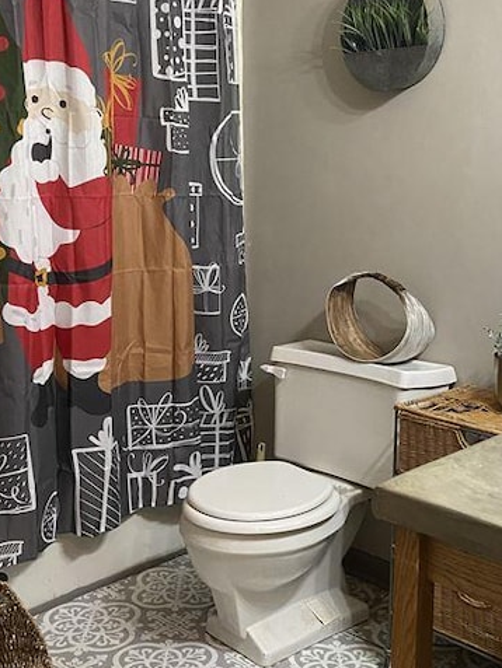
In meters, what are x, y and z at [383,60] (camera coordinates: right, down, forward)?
(0.36, -0.75, 2.48)

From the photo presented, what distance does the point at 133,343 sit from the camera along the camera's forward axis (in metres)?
2.68

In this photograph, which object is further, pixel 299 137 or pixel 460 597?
pixel 299 137

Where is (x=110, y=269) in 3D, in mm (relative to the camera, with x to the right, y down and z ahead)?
(-381, -176, 2534)

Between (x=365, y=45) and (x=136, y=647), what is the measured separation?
172 centimetres

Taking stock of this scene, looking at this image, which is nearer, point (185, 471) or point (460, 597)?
point (460, 597)

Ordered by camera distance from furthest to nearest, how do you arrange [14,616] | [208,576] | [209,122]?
[209,122] → [208,576] → [14,616]

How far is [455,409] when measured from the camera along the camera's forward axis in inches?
86.6

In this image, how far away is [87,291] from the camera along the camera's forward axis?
2.49 m

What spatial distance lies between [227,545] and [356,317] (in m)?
0.80

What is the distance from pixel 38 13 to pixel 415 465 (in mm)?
1469

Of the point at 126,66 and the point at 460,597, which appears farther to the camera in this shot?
the point at 126,66

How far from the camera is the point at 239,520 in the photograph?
2236 millimetres

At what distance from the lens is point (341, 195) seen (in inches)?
108

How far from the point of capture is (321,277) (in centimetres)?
284

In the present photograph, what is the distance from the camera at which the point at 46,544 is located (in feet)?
8.42

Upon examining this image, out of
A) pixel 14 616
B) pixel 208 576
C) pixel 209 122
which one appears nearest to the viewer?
pixel 14 616

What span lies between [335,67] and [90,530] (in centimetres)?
150

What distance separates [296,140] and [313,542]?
124 centimetres

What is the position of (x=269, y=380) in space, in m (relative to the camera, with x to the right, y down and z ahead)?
(0.06, 0.15, 3.07)

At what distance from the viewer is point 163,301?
8.95 ft

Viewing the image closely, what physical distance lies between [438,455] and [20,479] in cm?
107

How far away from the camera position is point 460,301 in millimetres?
2462
